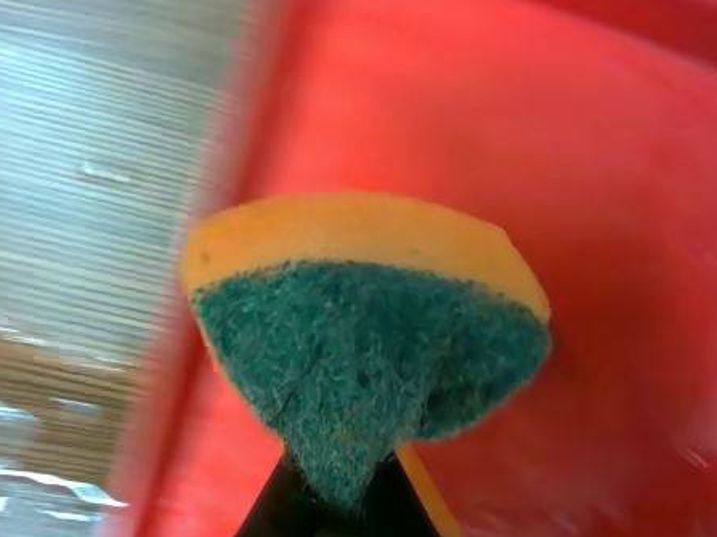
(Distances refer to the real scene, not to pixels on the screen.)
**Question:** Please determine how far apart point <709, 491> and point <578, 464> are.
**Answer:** Around 0.049 m.

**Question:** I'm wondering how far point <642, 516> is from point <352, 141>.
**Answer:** Around 0.159 m.

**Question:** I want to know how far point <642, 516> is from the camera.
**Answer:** Around 0.178 m.

